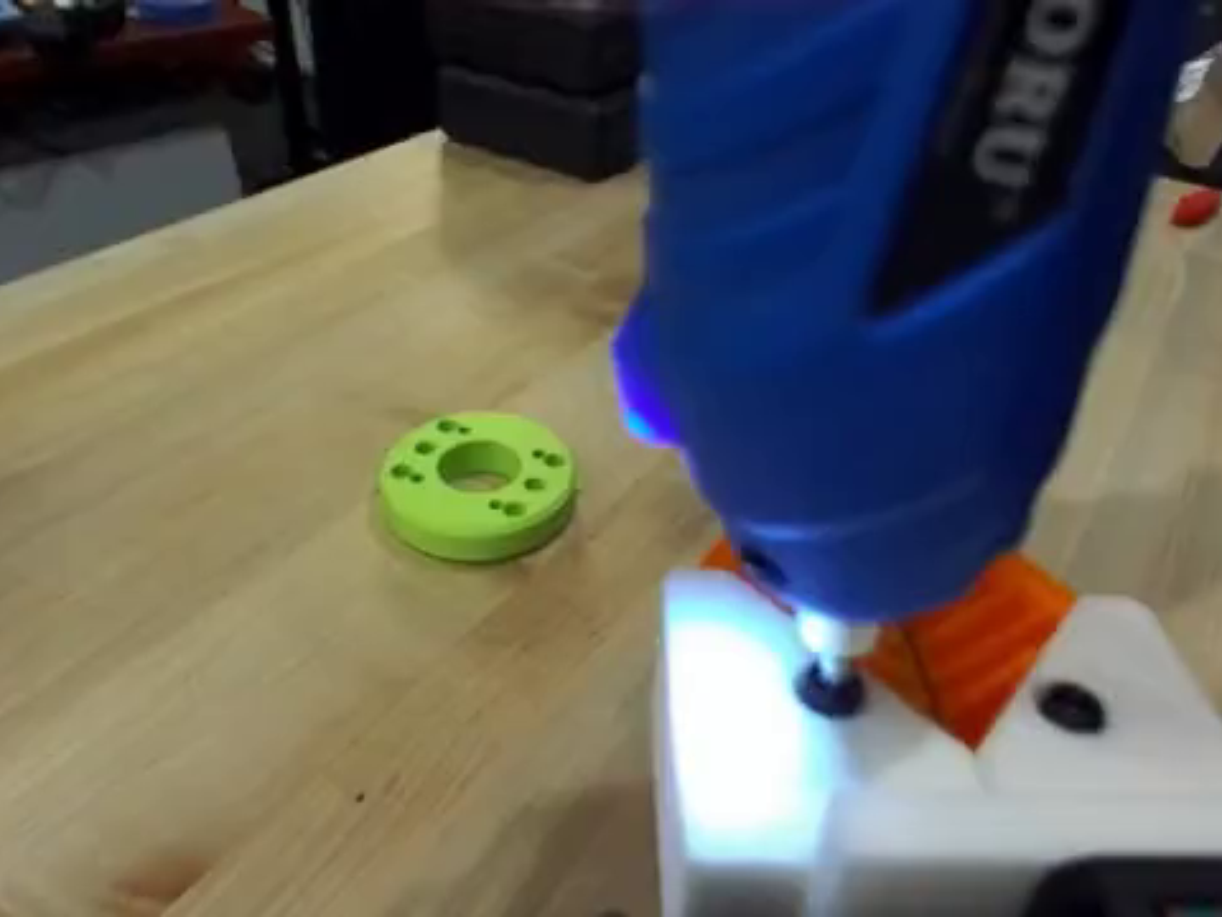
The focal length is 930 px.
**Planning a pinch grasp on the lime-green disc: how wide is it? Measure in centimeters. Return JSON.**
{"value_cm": 8.5}

